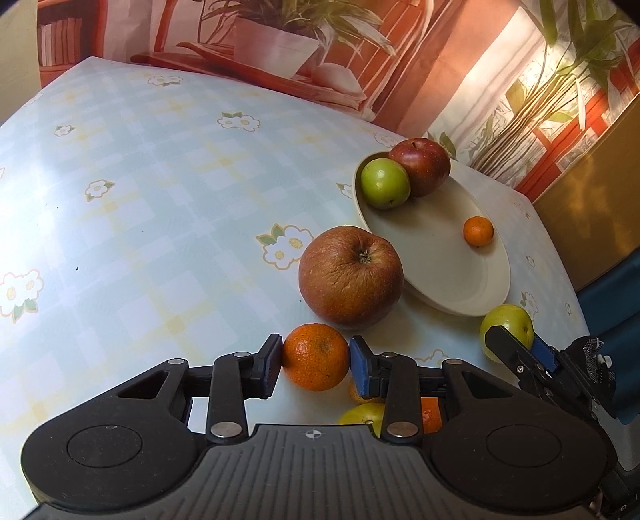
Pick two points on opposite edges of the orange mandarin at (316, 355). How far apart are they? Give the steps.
Real span ≈ 3.4 cm
Edge pixels: (316, 323), (316, 391)
Span in pixels = 391 - 323 = 68 px
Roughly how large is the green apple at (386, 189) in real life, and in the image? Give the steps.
Real span ≈ 4.6 cm
Edge pixels: (378, 158), (392, 208)
Span in pixels = √((392 - 378)² + (208 - 158)²) = 52 px
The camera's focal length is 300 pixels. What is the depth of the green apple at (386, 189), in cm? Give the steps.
Depth = focal length × real span / span in pixels = 300 × 4.6 / 52 = 26.5 cm
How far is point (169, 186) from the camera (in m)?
0.209
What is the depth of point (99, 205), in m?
0.178
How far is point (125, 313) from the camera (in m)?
0.152
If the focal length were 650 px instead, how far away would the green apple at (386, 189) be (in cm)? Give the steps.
Depth = focal length × real span / span in pixels = 650 × 4.6 / 52 = 57.5 cm
